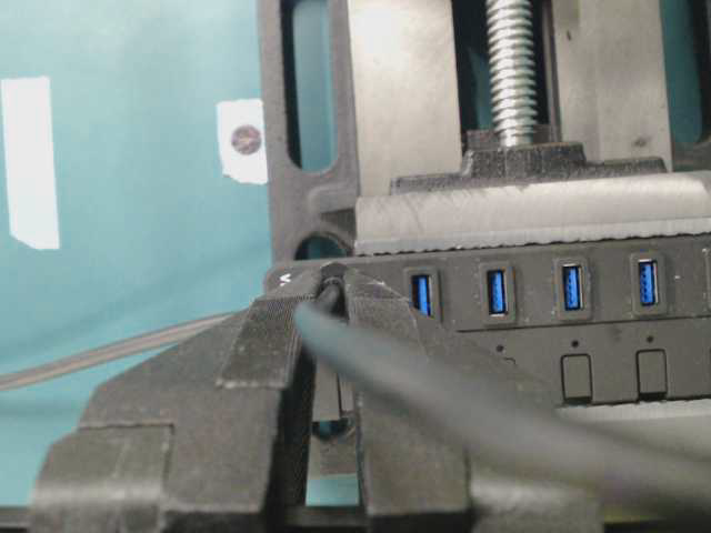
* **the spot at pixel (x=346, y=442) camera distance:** 24.7 centimetres
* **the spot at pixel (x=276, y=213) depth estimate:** 24.8 centimetres
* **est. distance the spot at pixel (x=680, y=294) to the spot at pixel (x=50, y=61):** 22.5 centimetres
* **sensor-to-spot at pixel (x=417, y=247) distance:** 20.2 centimetres
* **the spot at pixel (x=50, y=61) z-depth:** 26.2 centimetres
